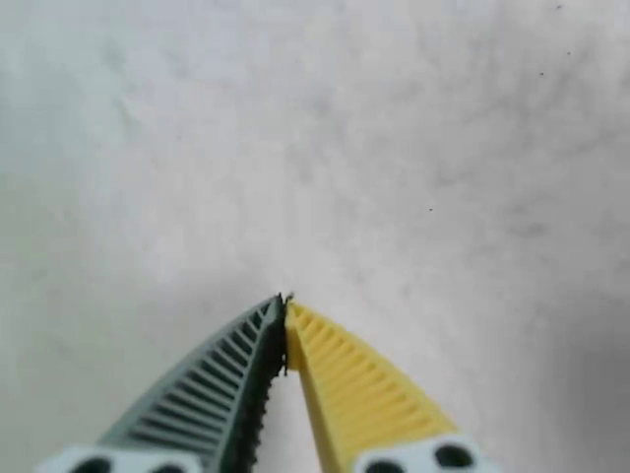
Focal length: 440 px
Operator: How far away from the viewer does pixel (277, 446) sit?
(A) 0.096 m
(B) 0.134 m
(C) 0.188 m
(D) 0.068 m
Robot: B
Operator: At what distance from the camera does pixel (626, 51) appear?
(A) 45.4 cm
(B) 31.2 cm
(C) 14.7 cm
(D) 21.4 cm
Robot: C
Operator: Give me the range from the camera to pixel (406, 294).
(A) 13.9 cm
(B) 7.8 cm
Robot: A
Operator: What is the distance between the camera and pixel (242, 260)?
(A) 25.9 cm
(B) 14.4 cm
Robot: B
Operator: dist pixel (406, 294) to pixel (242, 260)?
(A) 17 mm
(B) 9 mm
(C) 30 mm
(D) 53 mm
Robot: D
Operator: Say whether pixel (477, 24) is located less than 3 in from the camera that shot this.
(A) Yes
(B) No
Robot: B
